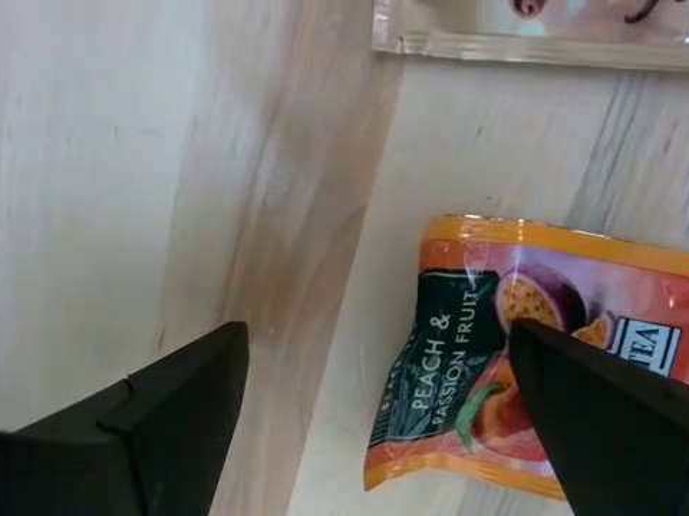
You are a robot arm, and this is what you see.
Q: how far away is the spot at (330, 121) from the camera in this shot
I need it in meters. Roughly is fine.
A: 0.10 m.
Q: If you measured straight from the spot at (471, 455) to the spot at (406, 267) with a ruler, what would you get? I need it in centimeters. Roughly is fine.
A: 5 cm.
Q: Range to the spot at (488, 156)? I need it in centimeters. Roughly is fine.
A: 10 cm.
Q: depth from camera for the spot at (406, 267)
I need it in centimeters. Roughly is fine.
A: 10 cm.
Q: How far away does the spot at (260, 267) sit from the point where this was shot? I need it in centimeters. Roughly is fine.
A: 11 cm.
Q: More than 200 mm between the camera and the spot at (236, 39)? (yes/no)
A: No.
